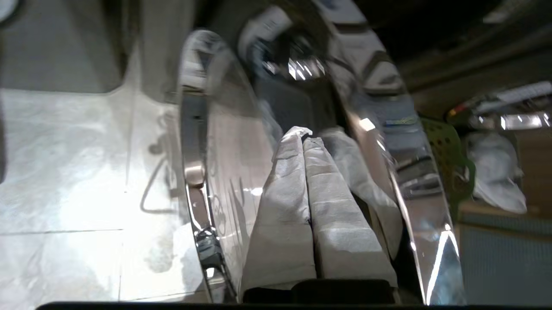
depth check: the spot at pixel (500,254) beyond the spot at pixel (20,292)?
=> Yes
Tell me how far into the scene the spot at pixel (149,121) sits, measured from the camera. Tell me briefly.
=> The camera is 86.6 cm from the spot at pixel (149,121).
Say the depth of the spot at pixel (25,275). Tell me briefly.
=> 72.8 cm.
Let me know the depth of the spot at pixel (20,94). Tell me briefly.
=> It's roughly 75.4 cm from the lens.
